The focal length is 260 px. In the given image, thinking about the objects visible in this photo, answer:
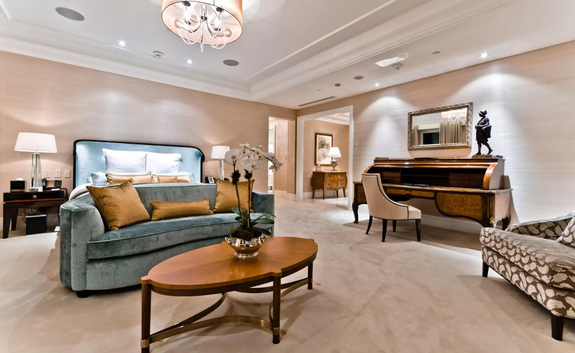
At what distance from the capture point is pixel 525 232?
7.07 ft

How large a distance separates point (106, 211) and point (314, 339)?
1814mm

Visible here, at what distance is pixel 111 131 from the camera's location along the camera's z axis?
14.0 ft

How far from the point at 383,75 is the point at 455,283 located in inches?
129

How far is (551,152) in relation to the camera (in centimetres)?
310

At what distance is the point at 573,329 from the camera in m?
1.50

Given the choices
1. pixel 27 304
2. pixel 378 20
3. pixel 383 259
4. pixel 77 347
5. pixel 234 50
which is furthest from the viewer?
pixel 234 50

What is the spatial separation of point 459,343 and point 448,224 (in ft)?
10.3

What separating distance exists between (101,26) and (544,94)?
221 inches

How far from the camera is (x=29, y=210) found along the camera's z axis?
3.63 metres

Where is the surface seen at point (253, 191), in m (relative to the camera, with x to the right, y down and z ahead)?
(-0.41, 0.19, 3.14)

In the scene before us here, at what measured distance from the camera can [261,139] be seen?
6172mm

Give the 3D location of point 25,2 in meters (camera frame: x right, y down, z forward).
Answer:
(-2.91, -1.93, 2.85)

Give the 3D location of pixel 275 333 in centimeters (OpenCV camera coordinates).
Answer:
(-6, 83, 135)

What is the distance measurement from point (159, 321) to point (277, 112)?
5653 millimetres

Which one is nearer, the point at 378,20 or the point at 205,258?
the point at 205,258

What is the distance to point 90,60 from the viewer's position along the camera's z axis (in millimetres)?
4055

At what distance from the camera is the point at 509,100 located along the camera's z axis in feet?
11.2

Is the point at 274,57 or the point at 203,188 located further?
the point at 274,57

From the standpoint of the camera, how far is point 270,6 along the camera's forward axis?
9.11ft

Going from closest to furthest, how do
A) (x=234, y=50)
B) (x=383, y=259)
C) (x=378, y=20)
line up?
(x=383, y=259)
(x=378, y=20)
(x=234, y=50)

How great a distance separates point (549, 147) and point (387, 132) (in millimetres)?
2190

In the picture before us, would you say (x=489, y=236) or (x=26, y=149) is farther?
(x=26, y=149)
